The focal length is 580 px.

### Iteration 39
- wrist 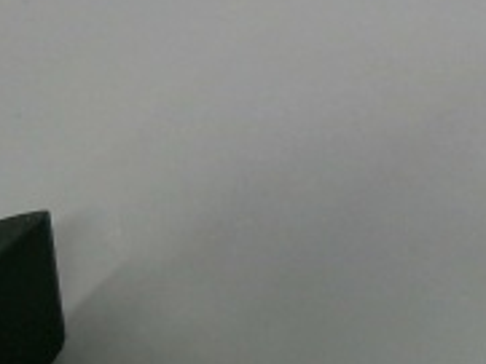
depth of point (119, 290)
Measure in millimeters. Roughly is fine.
Estimated at 106 millimeters.

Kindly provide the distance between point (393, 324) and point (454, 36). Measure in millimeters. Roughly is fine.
Approximately 65 millimeters.


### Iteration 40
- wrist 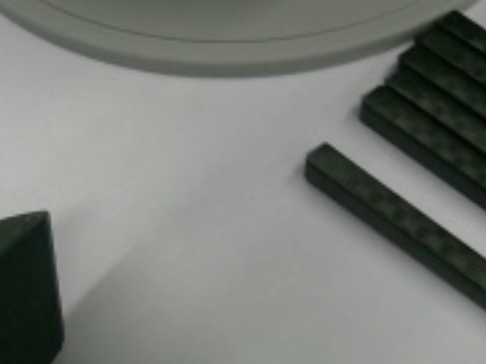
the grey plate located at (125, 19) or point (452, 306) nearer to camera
The nearer one is point (452, 306).

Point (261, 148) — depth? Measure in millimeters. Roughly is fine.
The camera is 112 millimeters from point (261, 148).


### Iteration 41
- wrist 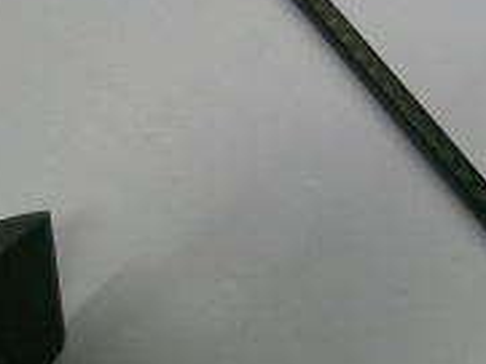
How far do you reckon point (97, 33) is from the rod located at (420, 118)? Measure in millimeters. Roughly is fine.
Roughly 71 millimeters.

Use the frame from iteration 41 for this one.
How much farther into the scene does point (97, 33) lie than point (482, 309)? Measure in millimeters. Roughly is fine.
Point (97, 33) sits 30 millimeters further back.

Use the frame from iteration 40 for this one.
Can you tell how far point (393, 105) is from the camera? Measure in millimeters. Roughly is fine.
Somewhere near 109 millimeters.


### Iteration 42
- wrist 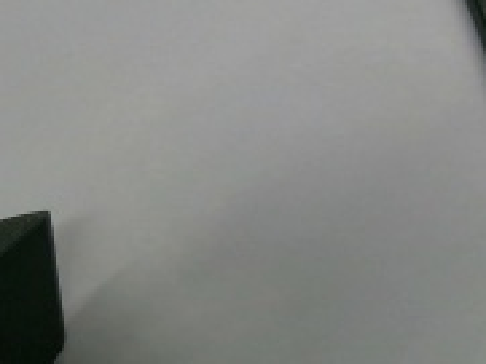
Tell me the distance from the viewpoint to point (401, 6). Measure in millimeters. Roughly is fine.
129 millimeters, roughly.

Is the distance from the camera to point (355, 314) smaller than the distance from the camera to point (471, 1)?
yes

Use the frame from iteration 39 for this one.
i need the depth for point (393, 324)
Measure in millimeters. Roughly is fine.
Close to 99 millimeters.

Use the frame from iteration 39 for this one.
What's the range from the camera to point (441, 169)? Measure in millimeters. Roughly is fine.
Around 110 millimeters.


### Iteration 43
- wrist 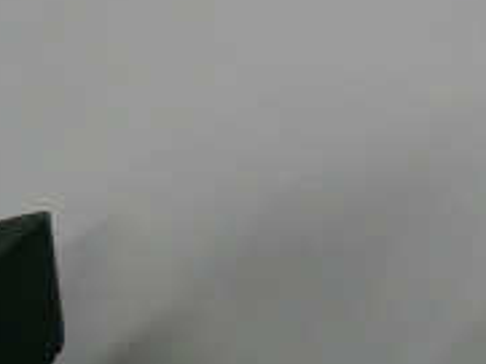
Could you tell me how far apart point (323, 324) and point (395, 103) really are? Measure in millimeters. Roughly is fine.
It comes to 55 millimeters.

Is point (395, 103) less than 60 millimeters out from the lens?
no

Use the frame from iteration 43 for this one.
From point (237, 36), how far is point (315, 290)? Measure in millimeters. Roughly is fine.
About 68 millimeters.

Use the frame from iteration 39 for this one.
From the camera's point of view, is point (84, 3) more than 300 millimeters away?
no

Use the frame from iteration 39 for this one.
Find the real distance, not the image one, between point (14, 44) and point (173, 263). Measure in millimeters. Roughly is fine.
They're about 63 millimeters apart.

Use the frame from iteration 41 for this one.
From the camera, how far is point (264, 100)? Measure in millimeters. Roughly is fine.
Maybe 120 millimeters.

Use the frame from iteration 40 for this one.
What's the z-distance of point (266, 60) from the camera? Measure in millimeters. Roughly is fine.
Roughly 117 millimeters.

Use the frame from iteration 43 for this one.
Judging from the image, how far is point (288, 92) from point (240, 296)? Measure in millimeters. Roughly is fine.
Straight line: 50 millimeters.

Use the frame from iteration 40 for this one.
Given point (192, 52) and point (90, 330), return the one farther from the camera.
I'd go with point (192, 52).

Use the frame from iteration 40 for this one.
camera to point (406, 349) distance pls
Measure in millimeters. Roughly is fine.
It's roughly 93 millimeters from the lens.

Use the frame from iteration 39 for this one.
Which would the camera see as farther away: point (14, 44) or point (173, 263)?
Point (14, 44) is the farther one.

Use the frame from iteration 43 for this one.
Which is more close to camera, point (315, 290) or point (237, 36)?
Looks like point (315, 290).

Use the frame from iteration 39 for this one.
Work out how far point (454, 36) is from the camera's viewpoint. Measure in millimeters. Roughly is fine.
124 millimeters from the camera.

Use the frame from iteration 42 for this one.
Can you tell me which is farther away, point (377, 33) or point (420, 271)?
Farther: point (377, 33)

